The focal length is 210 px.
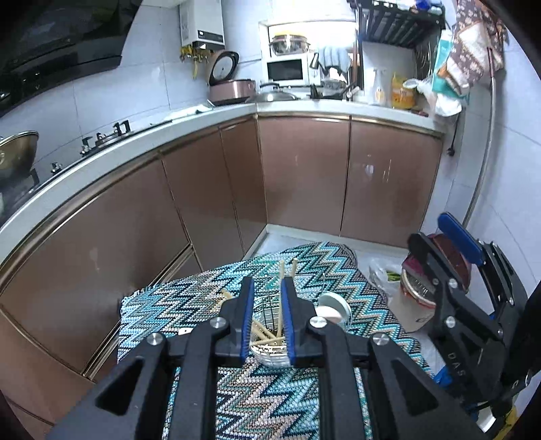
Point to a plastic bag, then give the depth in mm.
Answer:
(382, 273), 930 mm

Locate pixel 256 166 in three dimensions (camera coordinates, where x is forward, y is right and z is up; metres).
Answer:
(1.015, -0.056, 0.312)

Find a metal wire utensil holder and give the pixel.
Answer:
(266, 329)

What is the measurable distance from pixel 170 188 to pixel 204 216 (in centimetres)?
19.6

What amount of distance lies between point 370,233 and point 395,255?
8.13 inches

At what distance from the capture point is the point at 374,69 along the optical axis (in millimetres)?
898

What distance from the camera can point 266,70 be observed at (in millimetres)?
1167

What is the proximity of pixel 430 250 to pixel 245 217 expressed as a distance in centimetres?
92.7

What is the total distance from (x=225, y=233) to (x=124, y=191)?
1.659 ft

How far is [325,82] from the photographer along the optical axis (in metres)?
1.051

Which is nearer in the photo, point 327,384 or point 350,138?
point 327,384

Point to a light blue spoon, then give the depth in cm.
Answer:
(335, 299), 24.1 cm

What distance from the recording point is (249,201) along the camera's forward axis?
1.011 meters

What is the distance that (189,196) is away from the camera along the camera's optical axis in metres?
0.624

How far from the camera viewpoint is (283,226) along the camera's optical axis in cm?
125.4

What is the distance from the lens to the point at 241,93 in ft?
3.704

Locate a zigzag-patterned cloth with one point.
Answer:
[271,389]

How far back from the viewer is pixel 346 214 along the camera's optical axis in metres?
1.032

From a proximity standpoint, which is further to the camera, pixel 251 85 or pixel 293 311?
pixel 251 85

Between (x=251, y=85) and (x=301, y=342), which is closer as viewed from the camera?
(x=301, y=342)

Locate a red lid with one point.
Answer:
[457,260]

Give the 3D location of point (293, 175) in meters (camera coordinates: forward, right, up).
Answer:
(1.023, 0.132, 0.267)

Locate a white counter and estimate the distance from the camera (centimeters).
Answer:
[136, 143], 38.8 centimeters
